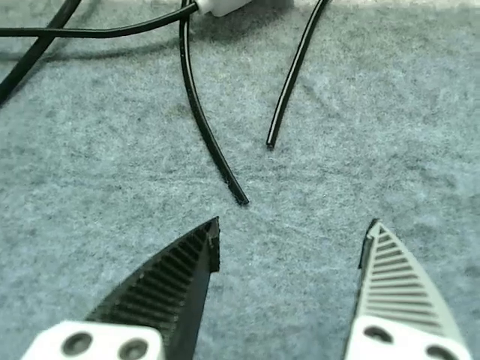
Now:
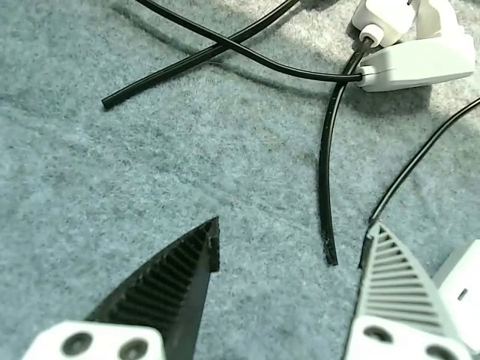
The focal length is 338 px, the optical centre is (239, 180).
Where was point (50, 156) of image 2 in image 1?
out of view
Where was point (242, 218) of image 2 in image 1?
[135, 196]
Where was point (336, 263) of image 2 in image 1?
[247, 201]
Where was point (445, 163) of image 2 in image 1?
[332, 53]
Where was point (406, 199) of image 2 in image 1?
[302, 108]
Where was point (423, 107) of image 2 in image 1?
[288, 6]
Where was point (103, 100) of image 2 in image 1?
out of view
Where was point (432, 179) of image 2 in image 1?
[324, 75]
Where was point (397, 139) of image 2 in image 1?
[271, 51]
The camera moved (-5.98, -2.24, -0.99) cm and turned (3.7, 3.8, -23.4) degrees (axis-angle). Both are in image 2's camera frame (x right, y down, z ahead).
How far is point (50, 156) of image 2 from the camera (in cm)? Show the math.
Match in image 1: out of view, so can't triangulate
Depth: about 15.0 cm
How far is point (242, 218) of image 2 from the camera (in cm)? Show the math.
Match in image 1: (135, 196)
Lens distortion: small
With the camera's turn undone = (135, 196) rotated by (-3.7, -3.8, 23.4) degrees = (108, 170)
Shift in x = 108 - 242 = -134 px
Pixels from centre = 108 - 239 = -131 px
Depth = (focal length * move right - pixels from centre * move ahead) / shift = (338 * (-5.98) - (-131) * (-0.99)) / (-134) = (-2021.24 - 129.69) / (-134) = -2150.93 / (-134) = 16.1 cm
